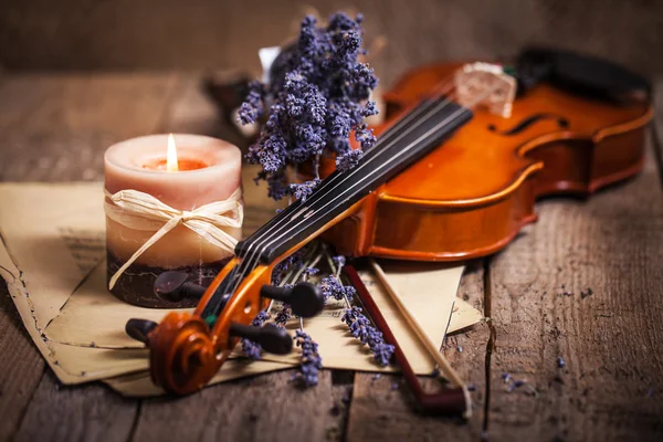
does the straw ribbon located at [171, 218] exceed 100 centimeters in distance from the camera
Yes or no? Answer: No.
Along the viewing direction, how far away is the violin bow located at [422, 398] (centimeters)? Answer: Looks like 57.1 centimeters.
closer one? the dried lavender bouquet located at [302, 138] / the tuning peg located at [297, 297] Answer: The tuning peg is nearer.
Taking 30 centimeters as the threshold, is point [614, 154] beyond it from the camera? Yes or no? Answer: Yes.
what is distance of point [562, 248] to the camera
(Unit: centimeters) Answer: It's 76.3 centimeters away.
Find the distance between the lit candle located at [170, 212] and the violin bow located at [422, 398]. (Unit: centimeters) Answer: My estimate is 17.8 centimeters.
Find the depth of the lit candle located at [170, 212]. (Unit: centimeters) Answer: It's about 61.8 centimeters away.
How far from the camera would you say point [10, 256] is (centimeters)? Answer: About 71.0 centimeters.
